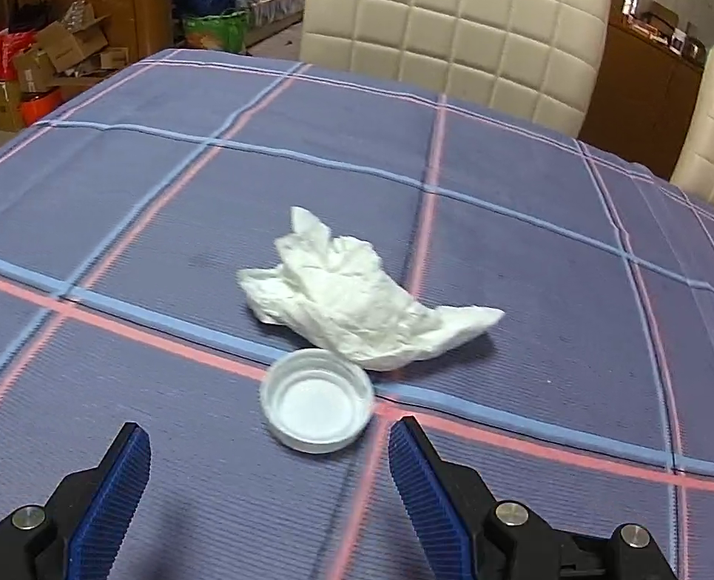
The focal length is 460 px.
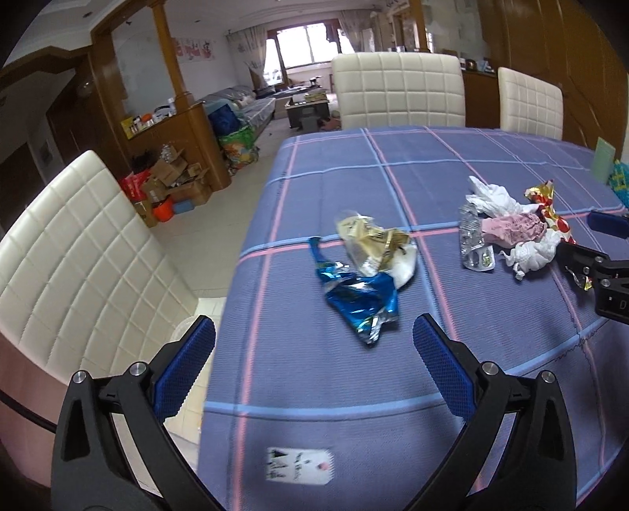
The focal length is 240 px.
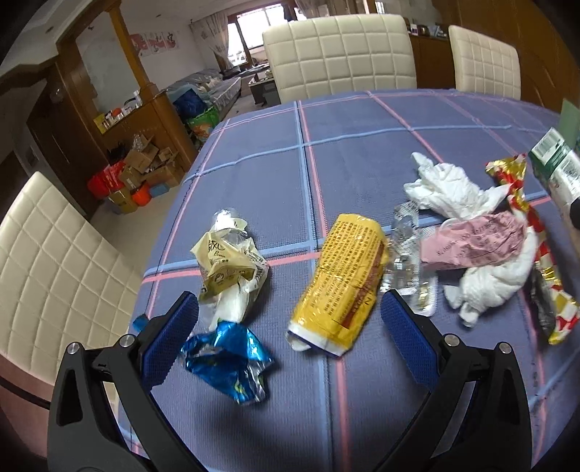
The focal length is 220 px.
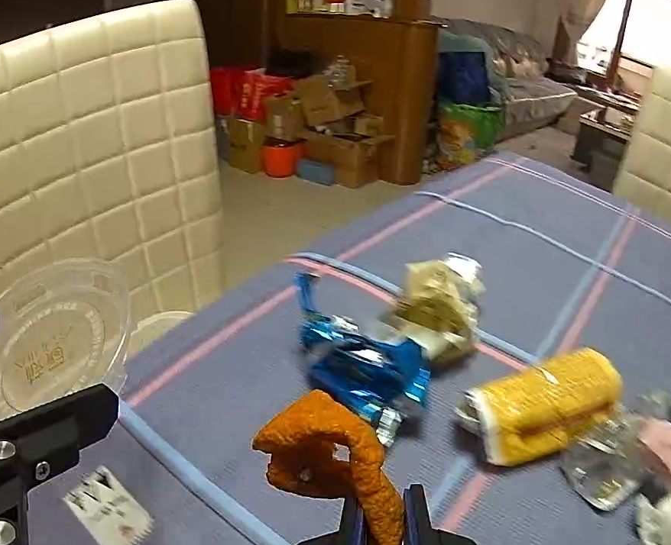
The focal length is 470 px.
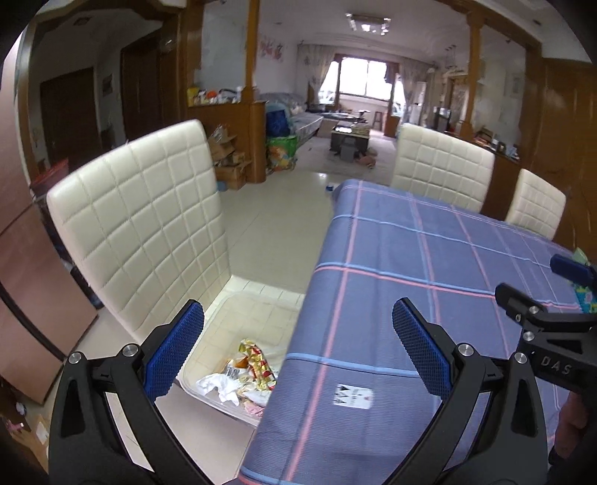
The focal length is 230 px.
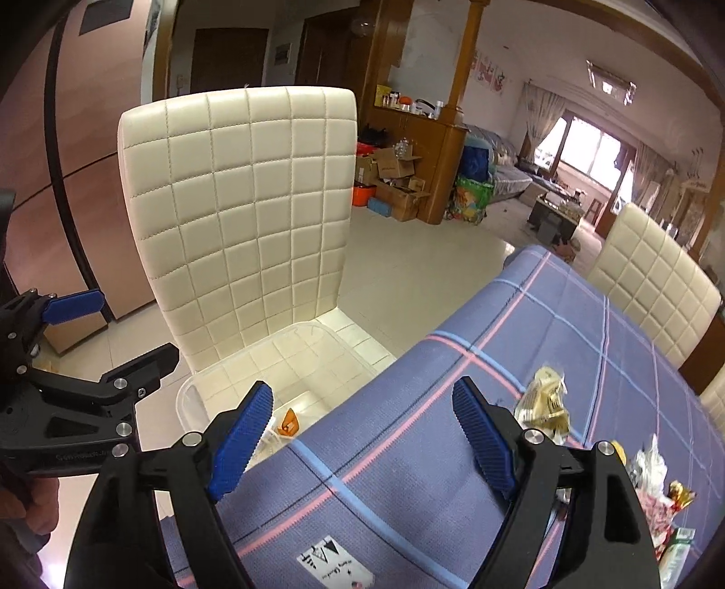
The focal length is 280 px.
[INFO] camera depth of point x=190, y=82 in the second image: 267.6 cm
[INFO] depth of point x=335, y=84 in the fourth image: 215.0 cm
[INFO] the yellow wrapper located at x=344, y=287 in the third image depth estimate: 11.7 cm
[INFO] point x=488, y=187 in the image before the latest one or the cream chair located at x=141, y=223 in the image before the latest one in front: the cream chair located at x=141, y=223 in the image before the latest one
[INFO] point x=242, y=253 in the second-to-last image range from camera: 152.3 cm
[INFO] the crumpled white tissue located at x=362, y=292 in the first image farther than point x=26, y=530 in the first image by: 11.8 cm
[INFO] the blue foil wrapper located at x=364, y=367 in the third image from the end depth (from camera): 21.2 cm
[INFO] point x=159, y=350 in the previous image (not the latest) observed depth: 6.6 cm
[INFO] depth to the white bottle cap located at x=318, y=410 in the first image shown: 16.3 cm
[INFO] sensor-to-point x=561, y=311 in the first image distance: 23.4 cm
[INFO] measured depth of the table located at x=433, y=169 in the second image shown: 33.0 cm
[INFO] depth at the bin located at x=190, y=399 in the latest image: 32.2 cm
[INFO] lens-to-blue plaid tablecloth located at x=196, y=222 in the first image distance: 23.3 cm
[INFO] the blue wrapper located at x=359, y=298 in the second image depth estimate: 17.6 cm
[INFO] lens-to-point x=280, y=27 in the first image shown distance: 326.5 cm
